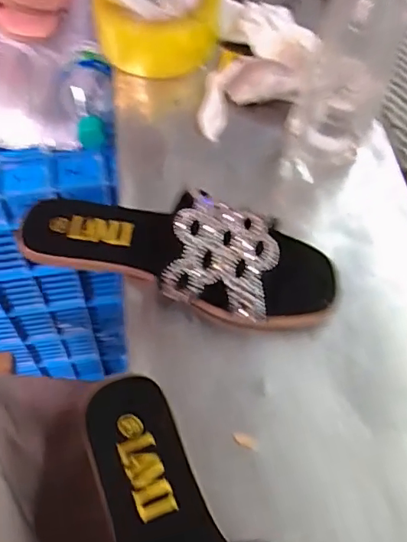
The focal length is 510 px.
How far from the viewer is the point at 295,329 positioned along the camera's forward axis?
36.4 cm

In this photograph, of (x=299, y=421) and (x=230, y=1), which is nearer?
(x=299, y=421)

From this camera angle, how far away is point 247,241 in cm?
35.1

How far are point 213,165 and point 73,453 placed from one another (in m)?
0.276

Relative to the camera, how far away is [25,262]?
66.5 cm

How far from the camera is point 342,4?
366 millimetres

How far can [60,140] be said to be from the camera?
568mm

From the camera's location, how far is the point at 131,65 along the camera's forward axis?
0.495 metres

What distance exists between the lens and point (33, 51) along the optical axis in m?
0.626

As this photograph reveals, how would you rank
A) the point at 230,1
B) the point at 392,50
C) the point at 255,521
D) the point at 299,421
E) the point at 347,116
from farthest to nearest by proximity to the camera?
the point at 230,1, the point at 347,116, the point at 392,50, the point at 299,421, the point at 255,521

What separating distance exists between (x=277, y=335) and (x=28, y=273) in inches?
17.01

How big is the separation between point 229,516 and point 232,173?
282 millimetres

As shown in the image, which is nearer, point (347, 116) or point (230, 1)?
point (347, 116)

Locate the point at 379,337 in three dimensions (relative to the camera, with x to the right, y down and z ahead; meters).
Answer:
(0.126, 0.047, 0.362)

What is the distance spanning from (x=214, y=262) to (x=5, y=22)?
478mm

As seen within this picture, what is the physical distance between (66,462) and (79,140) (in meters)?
0.330

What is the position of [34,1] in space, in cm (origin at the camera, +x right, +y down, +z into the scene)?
(-19.7, -31.4, 59.3)

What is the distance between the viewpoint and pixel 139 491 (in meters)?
0.293

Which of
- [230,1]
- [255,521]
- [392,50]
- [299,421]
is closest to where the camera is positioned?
[255,521]

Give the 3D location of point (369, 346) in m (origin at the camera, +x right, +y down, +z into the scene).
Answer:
(0.117, 0.053, 0.358)

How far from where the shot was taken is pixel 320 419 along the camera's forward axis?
0.337 m

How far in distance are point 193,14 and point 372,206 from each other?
24.0 cm

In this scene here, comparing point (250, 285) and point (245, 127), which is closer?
point (250, 285)
